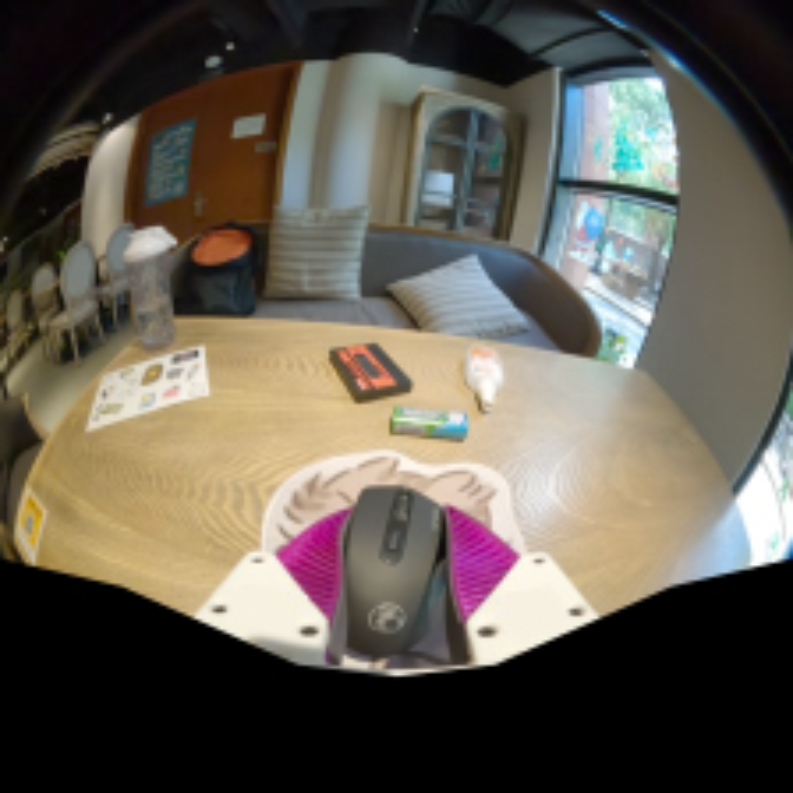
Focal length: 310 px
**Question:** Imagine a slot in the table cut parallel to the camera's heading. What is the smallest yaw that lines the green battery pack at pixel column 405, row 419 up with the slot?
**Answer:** approximately 88 deg

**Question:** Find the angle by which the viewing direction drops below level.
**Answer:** approximately 36 deg

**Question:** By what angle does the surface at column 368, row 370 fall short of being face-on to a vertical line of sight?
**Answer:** approximately 2 deg

